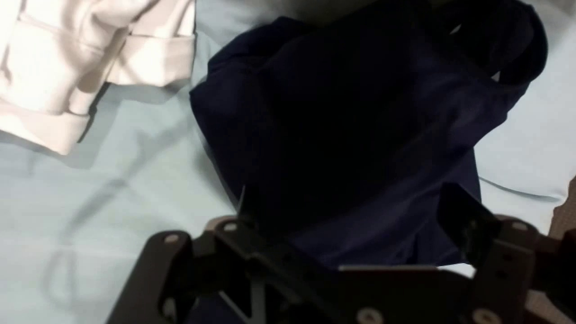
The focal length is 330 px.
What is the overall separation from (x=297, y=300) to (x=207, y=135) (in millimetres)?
154

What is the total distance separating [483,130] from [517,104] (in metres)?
0.070

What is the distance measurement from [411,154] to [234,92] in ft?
0.372

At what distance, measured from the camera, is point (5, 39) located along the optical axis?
15.0 cm

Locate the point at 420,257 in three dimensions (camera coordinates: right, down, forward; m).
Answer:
(0.101, 0.073, 0.255)

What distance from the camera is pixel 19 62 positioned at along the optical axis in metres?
0.151

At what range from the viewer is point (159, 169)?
235 millimetres

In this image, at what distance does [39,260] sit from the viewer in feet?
0.785

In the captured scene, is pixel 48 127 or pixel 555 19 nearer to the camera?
pixel 48 127

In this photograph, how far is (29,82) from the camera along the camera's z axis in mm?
154

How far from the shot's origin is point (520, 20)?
0.696 feet

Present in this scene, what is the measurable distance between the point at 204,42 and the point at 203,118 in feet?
0.172

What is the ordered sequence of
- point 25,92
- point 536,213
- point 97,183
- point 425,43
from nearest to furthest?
point 25,92 < point 425,43 < point 97,183 < point 536,213

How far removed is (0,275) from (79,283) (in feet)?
0.173

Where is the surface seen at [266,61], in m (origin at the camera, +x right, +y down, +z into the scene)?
(-0.014, -0.060, 0.195)

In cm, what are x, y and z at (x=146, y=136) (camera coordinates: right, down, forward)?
(-9.9, -1.9, 22.8)

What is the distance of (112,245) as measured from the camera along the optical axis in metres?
0.244

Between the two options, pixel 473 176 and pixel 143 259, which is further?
pixel 473 176

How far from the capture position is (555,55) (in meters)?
0.259

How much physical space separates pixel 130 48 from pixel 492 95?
0.728ft

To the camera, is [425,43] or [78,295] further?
[78,295]

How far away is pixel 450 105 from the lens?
200mm

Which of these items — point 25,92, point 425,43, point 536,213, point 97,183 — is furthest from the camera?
point 536,213
